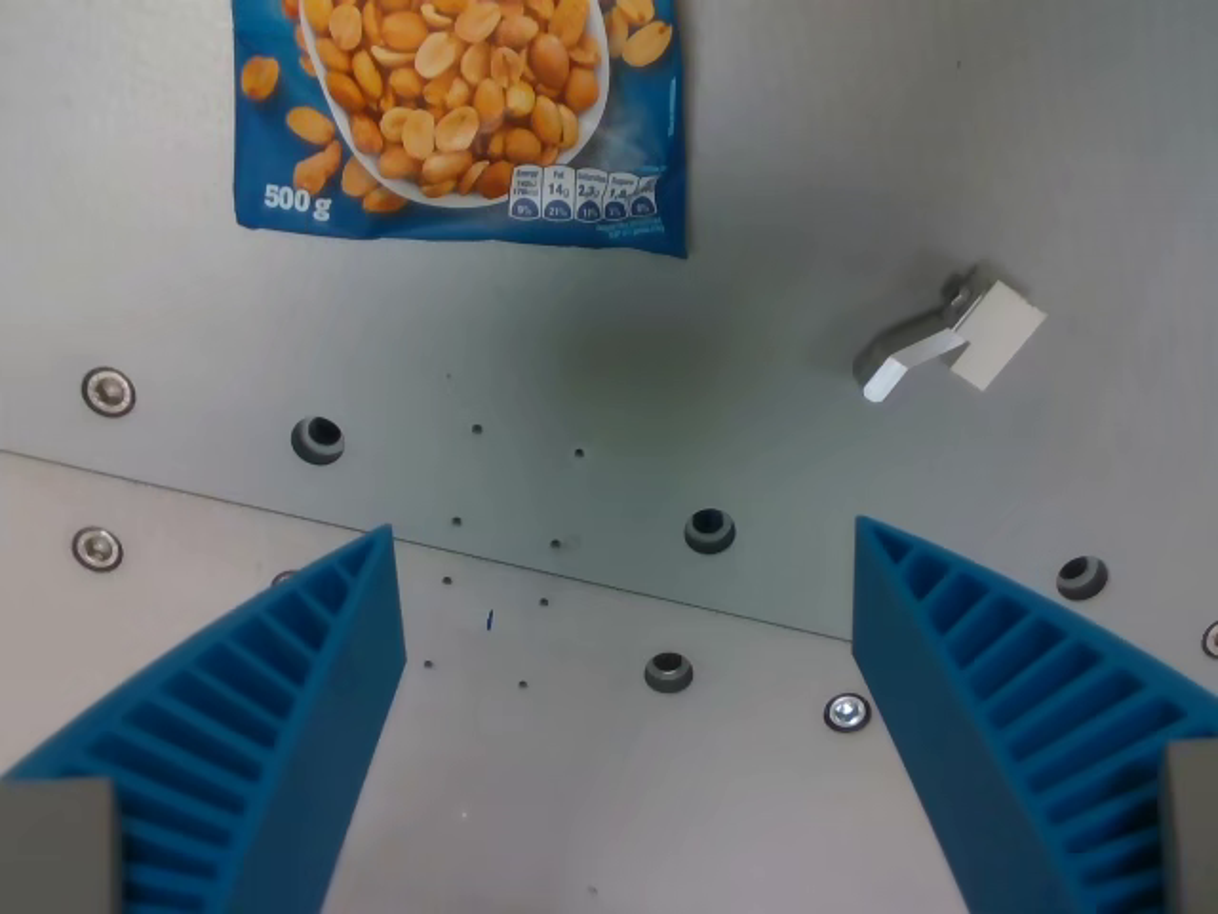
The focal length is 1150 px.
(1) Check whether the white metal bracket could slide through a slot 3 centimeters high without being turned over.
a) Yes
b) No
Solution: a
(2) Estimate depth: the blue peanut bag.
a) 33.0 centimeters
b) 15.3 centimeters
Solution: a
